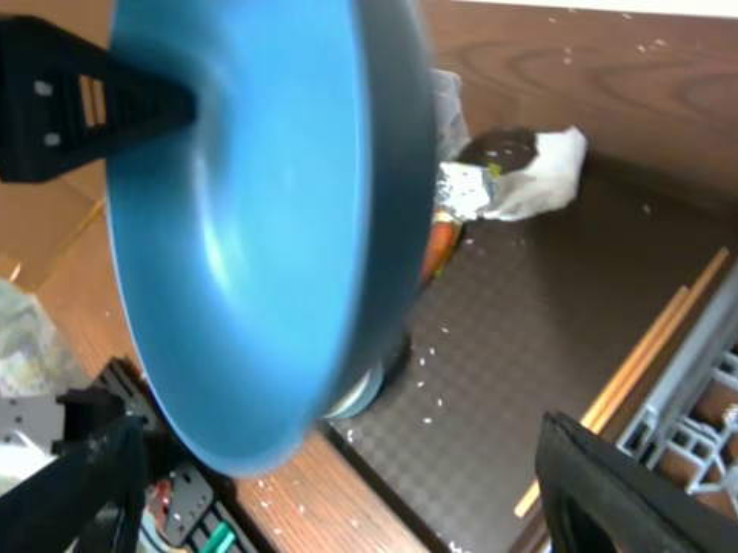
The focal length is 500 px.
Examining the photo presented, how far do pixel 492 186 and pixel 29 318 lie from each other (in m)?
0.931

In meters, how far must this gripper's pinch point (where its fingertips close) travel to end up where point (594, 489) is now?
0.043

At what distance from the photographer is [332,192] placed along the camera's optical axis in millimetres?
184

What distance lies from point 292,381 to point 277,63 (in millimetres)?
127

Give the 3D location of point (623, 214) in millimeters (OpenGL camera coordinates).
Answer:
(248, 61, -495)

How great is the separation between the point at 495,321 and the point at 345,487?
220 mm

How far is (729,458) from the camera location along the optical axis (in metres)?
0.369

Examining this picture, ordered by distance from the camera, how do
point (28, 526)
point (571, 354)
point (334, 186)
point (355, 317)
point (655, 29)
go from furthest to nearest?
point (655, 29)
point (571, 354)
point (334, 186)
point (355, 317)
point (28, 526)

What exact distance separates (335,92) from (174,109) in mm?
97

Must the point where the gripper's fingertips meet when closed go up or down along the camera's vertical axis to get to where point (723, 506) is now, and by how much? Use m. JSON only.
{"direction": "down", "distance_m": 0.126}

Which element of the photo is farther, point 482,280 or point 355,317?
point 482,280

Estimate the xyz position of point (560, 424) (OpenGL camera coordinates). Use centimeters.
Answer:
(3.3, -2.6, -8.9)

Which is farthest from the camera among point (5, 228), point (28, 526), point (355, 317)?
point (5, 228)

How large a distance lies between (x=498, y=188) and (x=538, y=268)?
0.334 ft

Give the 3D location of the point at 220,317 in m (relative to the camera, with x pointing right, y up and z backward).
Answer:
(-0.068, -0.019, -0.227)

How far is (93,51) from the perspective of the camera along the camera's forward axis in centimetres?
20.8

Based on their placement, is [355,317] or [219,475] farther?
[219,475]

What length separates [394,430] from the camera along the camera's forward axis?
490 mm

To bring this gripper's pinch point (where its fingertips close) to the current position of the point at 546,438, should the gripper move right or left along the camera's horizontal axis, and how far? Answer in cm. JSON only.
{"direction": "right", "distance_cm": 3.6}

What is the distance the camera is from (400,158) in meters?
0.115

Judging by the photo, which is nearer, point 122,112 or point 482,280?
point 122,112

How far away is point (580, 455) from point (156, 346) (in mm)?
197

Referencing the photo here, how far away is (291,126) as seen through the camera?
202 mm

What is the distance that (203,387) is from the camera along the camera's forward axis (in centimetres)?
20.9

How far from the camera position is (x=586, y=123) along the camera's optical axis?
0.568m

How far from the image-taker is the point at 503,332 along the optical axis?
19.32 inches

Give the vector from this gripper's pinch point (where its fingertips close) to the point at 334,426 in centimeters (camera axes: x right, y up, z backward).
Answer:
(-3.2, -12.2, -42.7)
